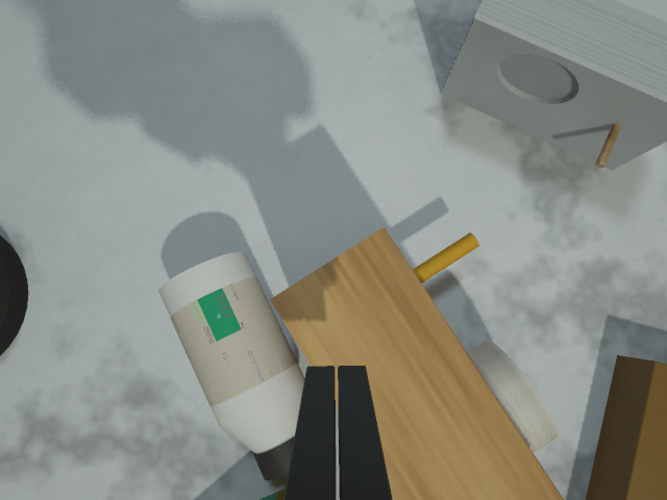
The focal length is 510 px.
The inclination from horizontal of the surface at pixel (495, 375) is 37°.
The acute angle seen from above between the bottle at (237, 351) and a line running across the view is 64°.
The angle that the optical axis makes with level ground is 83°.
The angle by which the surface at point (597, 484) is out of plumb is 0°.
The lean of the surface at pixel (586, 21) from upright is 90°.
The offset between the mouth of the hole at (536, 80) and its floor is 0.3 centimetres.
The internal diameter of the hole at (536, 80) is 3.9 centimetres.
